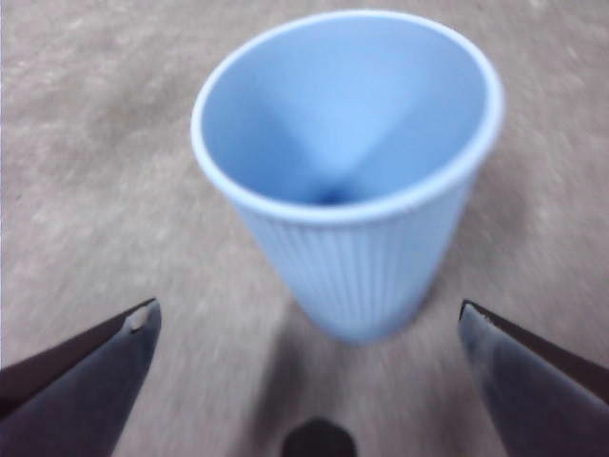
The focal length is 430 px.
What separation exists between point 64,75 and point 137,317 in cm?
31.1

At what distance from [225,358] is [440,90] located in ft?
0.45

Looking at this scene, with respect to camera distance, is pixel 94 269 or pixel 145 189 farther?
pixel 145 189

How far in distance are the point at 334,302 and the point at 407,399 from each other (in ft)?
0.21

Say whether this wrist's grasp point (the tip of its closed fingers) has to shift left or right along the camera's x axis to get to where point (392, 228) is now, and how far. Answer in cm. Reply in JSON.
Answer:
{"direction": "right", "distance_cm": 1.8}

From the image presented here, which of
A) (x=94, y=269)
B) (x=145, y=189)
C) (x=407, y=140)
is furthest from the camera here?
(x=145, y=189)

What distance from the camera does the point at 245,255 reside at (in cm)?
22.0

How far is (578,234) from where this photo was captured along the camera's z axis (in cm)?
20.2

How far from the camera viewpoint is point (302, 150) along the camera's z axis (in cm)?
17.0

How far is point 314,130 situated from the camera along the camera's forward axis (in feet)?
0.55

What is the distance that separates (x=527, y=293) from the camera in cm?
18.8

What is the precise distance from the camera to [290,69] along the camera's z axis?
0.14 metres

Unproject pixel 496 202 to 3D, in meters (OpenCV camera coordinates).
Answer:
(0.093, -0.013, 0.219)

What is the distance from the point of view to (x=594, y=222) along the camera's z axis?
0.20 metres

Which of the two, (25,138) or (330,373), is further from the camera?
(25,138)

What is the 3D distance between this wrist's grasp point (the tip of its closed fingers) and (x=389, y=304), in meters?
0.03

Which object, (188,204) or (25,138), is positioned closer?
(188,204)

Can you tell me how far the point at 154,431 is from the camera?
6.88 inches

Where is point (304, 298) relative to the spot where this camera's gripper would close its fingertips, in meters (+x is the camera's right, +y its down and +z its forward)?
(-0.002, -0.001, 0.017)

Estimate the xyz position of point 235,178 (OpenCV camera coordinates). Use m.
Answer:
(-0.022, -0.014, 0.125)

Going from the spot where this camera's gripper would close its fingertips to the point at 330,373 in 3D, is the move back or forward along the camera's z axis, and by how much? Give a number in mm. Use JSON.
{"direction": "forward", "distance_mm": 46}

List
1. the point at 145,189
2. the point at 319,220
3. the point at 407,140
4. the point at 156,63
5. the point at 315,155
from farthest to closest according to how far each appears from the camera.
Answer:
the point at 156,63 → the point at 145,189 → the point at 315,155 → the point at 407,140 → the point at 319,220

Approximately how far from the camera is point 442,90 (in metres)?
0.13

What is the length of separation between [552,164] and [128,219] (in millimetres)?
233

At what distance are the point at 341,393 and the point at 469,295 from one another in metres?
0.07

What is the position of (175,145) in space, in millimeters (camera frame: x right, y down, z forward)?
(-88, -53, 276)

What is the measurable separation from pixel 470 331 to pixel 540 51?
0.24 metres
